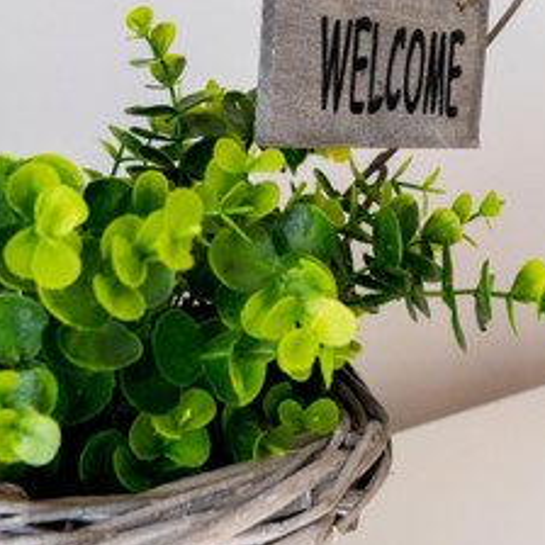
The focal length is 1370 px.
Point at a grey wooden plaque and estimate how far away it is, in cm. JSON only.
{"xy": [368, 54], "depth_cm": 50.7}
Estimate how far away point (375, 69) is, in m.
0.511
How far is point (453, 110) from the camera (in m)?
0.545
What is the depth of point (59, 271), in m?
0.384
